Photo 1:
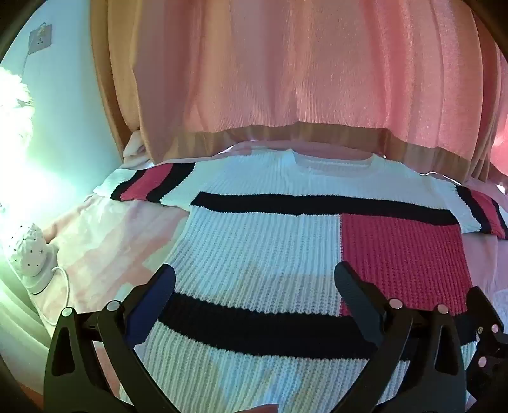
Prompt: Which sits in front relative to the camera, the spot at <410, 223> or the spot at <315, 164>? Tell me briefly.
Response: That would be the spot at <410, 223>.

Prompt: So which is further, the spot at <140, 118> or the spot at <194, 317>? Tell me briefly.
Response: The more distant is the spot at <140, 118>.

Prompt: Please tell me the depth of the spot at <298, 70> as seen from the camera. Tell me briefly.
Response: It's about 33.7 cm away.

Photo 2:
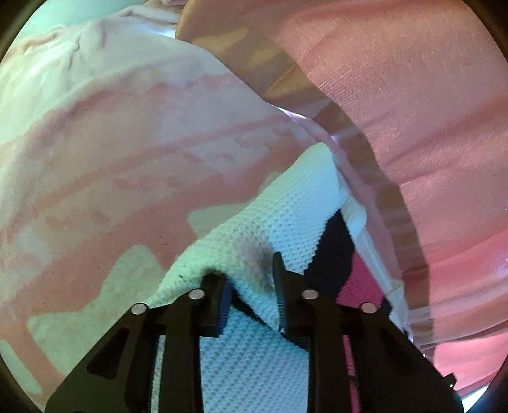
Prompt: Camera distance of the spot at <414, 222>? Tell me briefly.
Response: Depth: 25.8 cm.

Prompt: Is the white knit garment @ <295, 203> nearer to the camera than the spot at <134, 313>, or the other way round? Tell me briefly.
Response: Going with the spot at <134, 313>.

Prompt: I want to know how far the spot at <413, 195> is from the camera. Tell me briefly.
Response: 23.4 cm.

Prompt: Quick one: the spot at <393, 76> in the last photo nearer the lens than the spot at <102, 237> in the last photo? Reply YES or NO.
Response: NO

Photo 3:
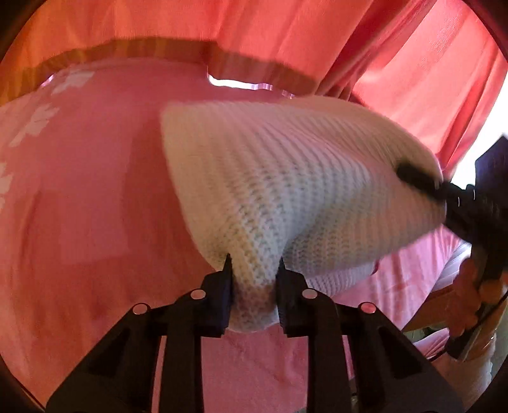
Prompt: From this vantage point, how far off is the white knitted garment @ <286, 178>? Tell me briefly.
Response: It's 10.2 cm away.

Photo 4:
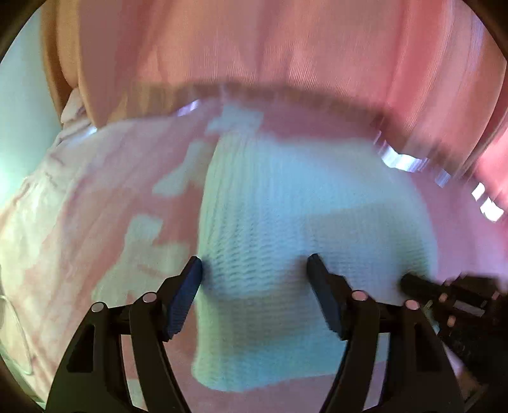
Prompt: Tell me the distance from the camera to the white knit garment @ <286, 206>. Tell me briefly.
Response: The camera is 14.3 cm from the white knit garment @ <286, 206>.

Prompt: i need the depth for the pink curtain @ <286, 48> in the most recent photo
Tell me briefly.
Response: Looks like 25.1 cm.

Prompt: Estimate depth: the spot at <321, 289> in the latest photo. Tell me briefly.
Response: That's 9.1 cm.

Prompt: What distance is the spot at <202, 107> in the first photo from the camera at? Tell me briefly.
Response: Somewhere near 41.2 cm.

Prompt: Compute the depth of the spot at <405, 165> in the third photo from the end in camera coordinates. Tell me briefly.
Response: Roughly 21.4 cm from the viewpoint.

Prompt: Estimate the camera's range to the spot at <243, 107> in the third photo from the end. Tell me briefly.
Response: Somewhere near 20.8 cm.

